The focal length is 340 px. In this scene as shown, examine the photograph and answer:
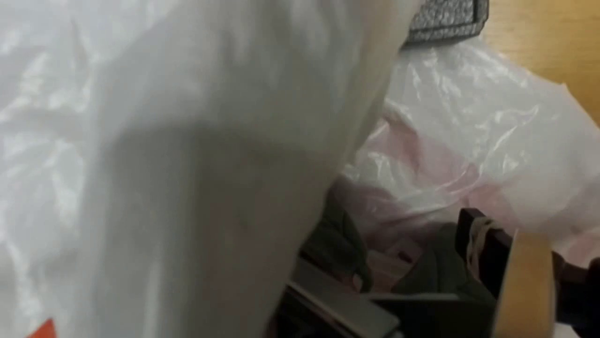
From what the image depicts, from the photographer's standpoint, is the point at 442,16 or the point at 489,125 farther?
the point at 489,125

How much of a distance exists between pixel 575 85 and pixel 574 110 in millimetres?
15

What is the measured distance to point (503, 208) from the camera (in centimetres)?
19.9

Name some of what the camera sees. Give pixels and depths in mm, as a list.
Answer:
- dark grey speckled block [445,20]: 171 mm

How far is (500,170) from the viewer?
0.199 m

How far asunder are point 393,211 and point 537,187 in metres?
0.086

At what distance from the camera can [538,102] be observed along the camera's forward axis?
19.8 centimetres

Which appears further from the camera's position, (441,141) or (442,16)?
(441,141)

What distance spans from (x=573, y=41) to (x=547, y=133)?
0.052 meters

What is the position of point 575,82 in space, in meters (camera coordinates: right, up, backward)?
(0.157, 0.051, -0.198)

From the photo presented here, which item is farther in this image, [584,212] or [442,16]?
[584,212]

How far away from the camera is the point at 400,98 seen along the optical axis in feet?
0.648

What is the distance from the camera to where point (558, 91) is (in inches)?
7.69

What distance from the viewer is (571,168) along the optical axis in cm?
19.9

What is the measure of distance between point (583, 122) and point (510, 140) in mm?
42

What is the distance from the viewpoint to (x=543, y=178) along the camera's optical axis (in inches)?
7.85

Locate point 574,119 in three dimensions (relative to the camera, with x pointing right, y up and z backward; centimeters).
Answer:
(15.7, 3.0, -19.7)

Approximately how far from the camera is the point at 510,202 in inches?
7.84
